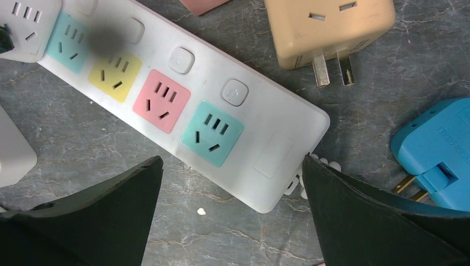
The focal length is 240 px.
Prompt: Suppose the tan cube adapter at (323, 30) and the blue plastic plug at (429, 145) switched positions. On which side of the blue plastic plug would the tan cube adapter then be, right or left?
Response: Right.

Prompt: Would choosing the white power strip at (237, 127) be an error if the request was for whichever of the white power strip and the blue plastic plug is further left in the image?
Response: No.

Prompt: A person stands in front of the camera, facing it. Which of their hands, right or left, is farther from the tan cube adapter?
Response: Right.

